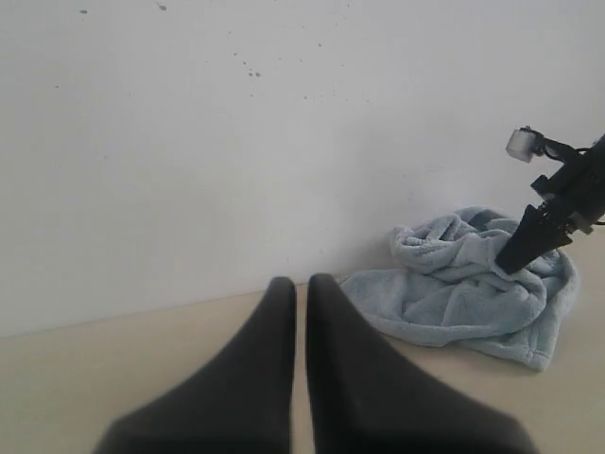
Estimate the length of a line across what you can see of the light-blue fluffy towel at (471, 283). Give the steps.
Real span ≈ 22.9 cm
Edges: (394, 256), (563, 315)
Span in the image = sqrt((563 - 394)^2 + (315 - 256)^2) = 179 px
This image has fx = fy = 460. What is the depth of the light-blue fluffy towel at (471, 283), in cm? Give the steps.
Depth = focal length * real span / span in the image = 460 * 22.9 / 179 = 58.8 cm
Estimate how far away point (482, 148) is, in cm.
69.2
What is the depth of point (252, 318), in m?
0.09
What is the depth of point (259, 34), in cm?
61.5
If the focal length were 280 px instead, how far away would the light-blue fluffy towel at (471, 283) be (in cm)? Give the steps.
Depth = focal length * real span / span in the image = 280 * 22.9 / 179 = 35.8 cm
